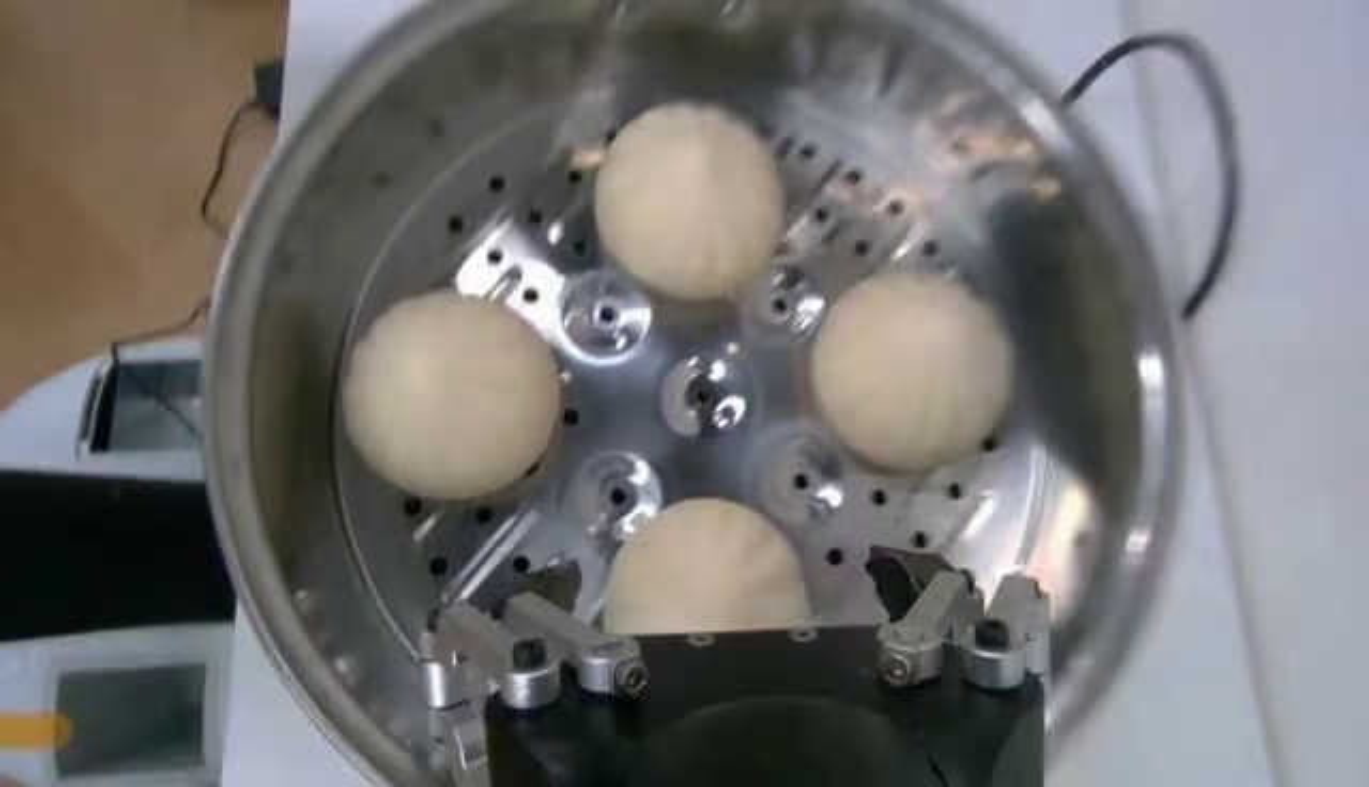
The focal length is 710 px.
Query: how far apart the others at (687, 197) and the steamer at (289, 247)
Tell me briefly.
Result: About 0.135 meters.
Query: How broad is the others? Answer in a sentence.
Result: I'd put it at 0.072 meters.
